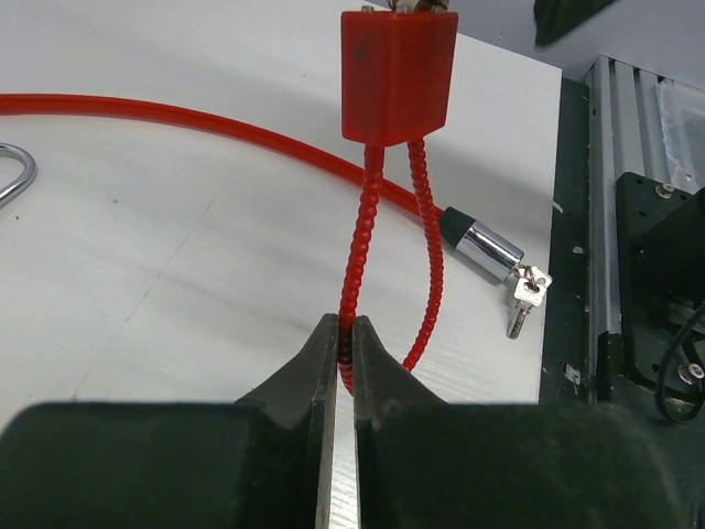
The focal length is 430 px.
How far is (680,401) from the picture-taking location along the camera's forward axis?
0.263 m

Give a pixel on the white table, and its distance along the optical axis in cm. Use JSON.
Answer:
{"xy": [166, 277], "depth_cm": 25.6}

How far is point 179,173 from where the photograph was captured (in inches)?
11.86

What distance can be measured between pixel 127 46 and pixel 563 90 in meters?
0.449

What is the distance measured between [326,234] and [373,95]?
0.190 meters

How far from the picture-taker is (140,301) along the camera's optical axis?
0.245 metres

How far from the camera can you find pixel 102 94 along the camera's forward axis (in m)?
0.332

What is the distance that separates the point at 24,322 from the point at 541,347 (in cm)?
30.2

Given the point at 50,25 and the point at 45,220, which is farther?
the point at 50,25

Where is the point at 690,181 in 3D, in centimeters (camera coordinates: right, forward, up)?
(30.6, 38.6, 8.1)

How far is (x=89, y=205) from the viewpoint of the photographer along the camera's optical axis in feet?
0.900

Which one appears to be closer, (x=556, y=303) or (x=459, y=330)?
(x=459, y=330)

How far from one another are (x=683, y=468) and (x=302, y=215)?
27.7 centimetres

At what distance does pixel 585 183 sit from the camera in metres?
0.398

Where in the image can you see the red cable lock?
[397,72]

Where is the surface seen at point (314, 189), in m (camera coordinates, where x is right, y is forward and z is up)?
(-0.030, 0.314, 0.059)

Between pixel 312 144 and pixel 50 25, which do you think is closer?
pixel 312 144

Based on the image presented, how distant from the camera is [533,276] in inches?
10.94

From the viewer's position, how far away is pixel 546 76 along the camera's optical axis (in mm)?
459
